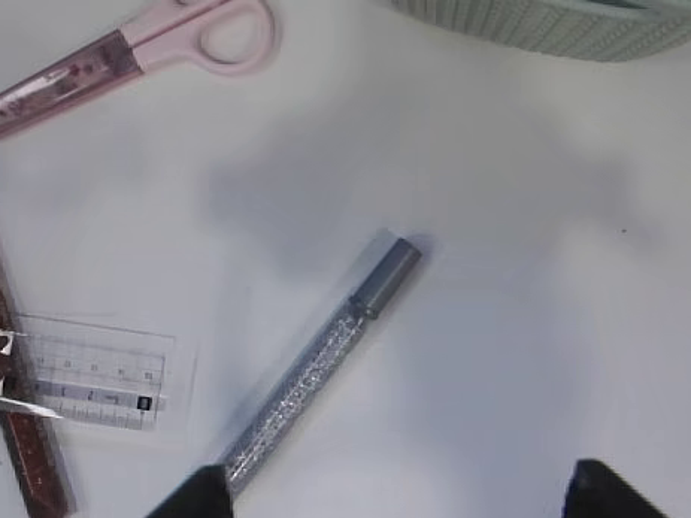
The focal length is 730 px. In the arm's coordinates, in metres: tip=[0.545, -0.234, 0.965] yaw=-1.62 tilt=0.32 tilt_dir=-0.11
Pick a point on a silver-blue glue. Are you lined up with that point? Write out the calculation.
Silver-blue glue: pixel (318, 360)
Going straight down, the gripper lands at: (378, 350)
Error right in the image ≈ -0.024 m
Error up in the image ≈ -0.002 m
Image right, in the arm's axes = (cos(yaw), sin(yaw)) = (cos(-1.62), sin(-1.62)) = (-0.049, -0.999)
Image up, in the arm's axes = (-sin(yaw), cos(yaw)) = (0.999, -0.049)
Move = error right · image right + error up · image up = -0.024 · (-0.049, -0.999) + (-0.002) · (0.999, -0.049) = (-0.001, 0.024) m
Target = tip + move = (0.545, -0.234) + (-0.001, 0.024) = (0.544, -0.210) m
Length of the move = √((-0.001)² + 0.024²) = 0.024 m
Lined up (within 0.02 m)? 0.024 ≥ 0.02, so no
